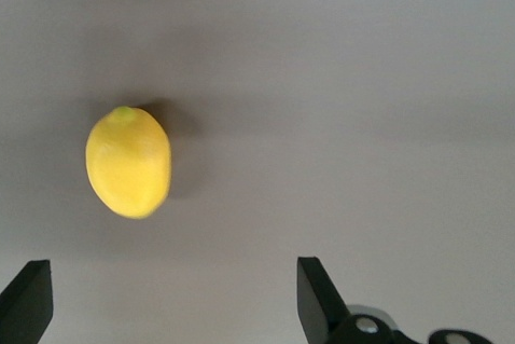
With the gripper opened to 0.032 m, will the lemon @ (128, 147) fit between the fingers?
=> no
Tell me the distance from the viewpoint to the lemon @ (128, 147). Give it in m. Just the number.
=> 0.303
